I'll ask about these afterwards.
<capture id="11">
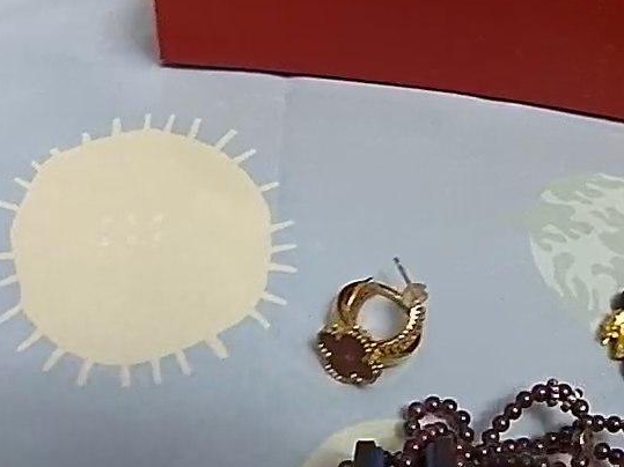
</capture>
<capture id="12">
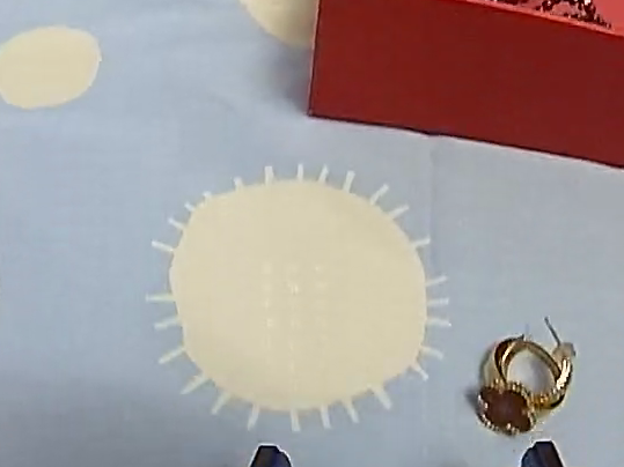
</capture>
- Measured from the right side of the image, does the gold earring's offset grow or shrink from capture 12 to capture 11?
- Grow.
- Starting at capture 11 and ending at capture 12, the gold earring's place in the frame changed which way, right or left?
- Right.
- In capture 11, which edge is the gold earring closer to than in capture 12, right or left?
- Left.
